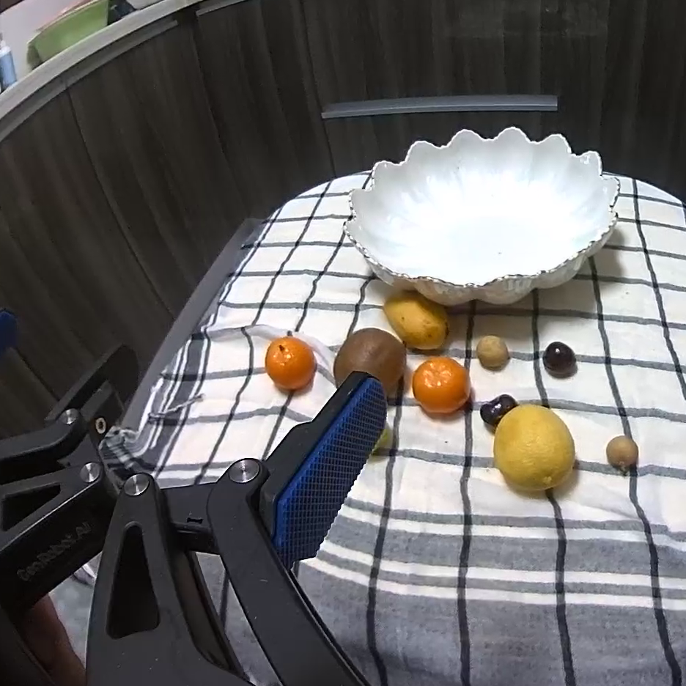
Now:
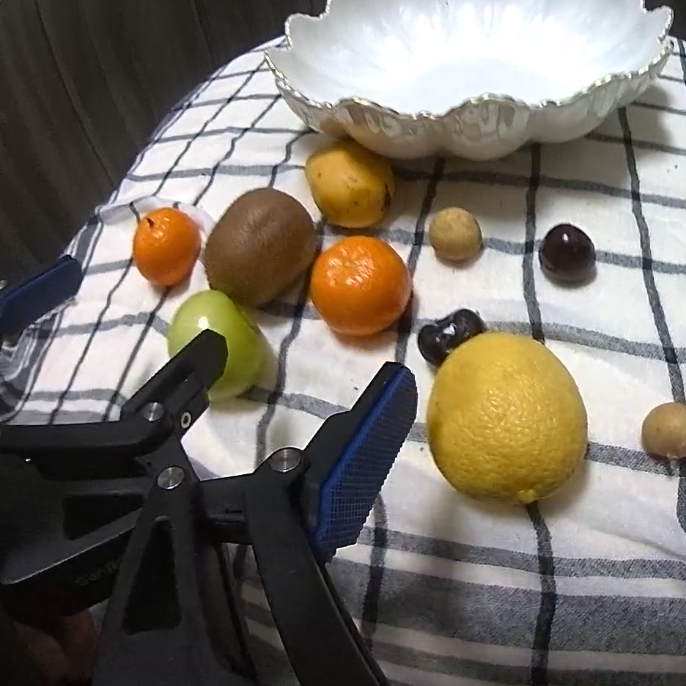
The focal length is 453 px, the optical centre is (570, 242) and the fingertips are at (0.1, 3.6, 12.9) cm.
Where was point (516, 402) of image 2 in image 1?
[540, 434]
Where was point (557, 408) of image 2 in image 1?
[560, 437]
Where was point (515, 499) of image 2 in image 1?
[541, 485]
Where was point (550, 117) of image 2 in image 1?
[544, 278]
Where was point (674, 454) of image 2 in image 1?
[623, 462]
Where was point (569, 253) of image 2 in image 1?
[560, 358]
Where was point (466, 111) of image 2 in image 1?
[495, 282]
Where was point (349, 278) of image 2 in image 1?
[439, 382]
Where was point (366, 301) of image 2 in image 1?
[449, 394]
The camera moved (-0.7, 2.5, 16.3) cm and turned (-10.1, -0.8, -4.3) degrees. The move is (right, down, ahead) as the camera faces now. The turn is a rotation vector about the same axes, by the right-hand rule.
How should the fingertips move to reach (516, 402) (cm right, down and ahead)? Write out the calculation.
In image 1: (540, 434)
Lens distortion: too large to triangulate
Depth by eye ≈ 12.9 cm
Right of the camera ≈ -1.6 cm
Down from the camera ≈ 4.8 cm
From the fingertips = (right, down, depth) − fingertips = (-1.6, 4.8, 12.9) − (0.1, 3.6, 12.9) = (-1.7, 1.2, 0.0) cm
Between the fingers? maybe
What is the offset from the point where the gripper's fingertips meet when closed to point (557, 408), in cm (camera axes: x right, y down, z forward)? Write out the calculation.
In image 1: (560, 437)
Lens distortion: too large to triangulate
Depth by eye ≈ 13.2 cm
Right of the camera ≈ -0.4 cm
Down from the camera ≈ 5.1 cm
From the fingertips = (right, down, depth) − fingertips = (-0.4, 5.1, 13.2) − (0.1, 3.6, 12.9) = (-0.5, 1.5, 0.3) cm
Between the fingers? maybe
